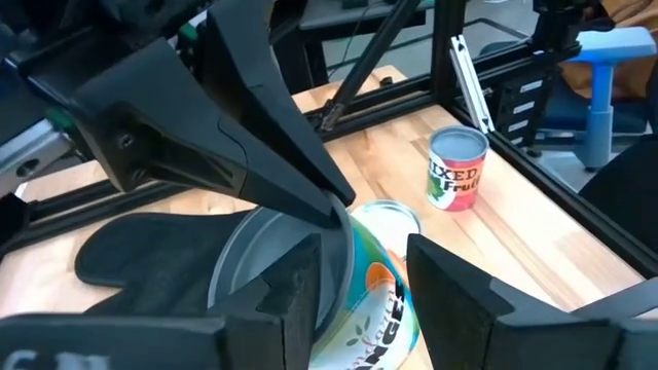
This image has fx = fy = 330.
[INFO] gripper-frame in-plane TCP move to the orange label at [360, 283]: left: 0.2 centimetres and down: 0.4 centimetres
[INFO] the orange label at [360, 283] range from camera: 9.8 centimetres
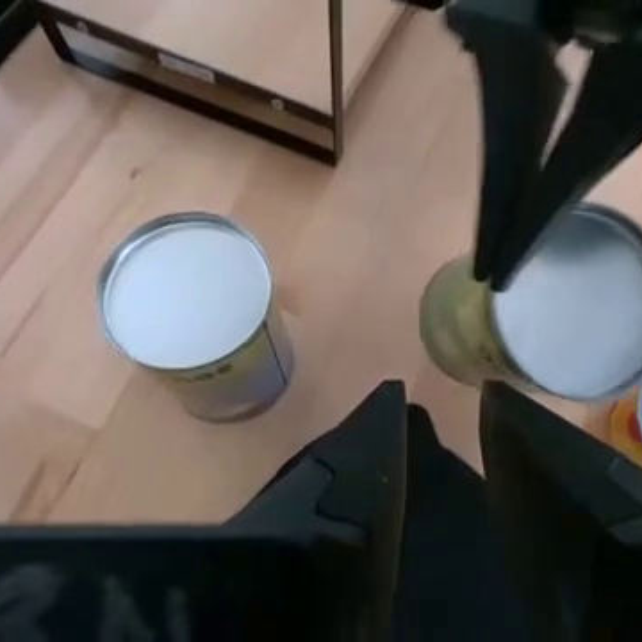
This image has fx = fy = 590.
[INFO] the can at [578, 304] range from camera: 19.9 centimetres
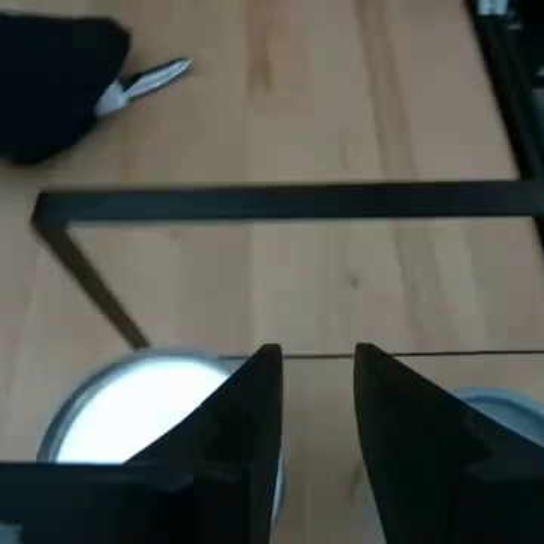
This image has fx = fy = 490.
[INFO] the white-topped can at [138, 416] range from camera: 13.7 centimetres
